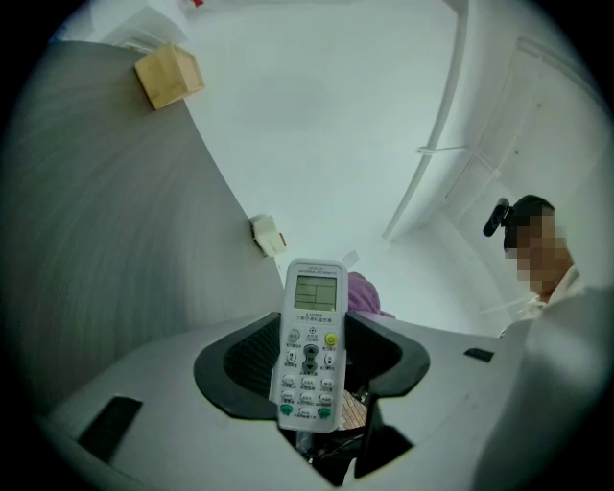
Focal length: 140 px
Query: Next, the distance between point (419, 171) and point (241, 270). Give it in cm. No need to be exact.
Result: 149 cm.
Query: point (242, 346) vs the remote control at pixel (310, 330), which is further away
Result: The remote control at pixel (310, 330).
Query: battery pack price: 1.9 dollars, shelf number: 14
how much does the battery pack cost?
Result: the battery pack costs 1.9 dollars.
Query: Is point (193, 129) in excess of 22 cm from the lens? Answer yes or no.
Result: Yes.
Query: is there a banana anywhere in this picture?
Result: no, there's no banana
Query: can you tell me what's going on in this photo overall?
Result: it's a wide fisheye view with a white remote control held between dark gripper jaws. a person with a blurred face and something dark strapped on their head is on the right, against pale walls and ceiling. there's a tan wooden-looking box at the upper left and something purple behind the remote.
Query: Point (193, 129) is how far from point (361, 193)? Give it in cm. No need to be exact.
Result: 101 cm.
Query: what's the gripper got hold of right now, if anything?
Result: it's holding a white remote control with a small screen.
